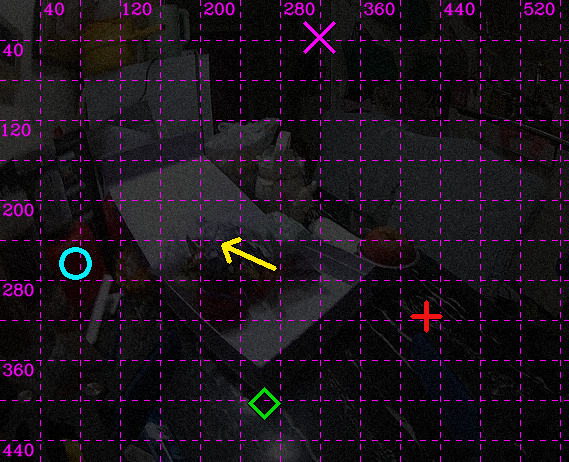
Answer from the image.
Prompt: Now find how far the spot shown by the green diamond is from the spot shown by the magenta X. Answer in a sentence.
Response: That's roughly 98.6 inches.

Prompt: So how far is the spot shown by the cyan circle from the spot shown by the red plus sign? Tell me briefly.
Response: Just about 18.5 inches.

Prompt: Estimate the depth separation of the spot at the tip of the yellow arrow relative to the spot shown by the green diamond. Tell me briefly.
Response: Something like 3.7 inches.

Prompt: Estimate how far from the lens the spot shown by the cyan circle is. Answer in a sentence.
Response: That's 10.6 inches.

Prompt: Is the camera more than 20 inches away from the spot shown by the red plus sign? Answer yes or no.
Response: No.

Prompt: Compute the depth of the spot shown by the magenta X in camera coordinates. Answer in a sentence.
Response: The camera is 76.8 inches from the spot shown by the magenta X.

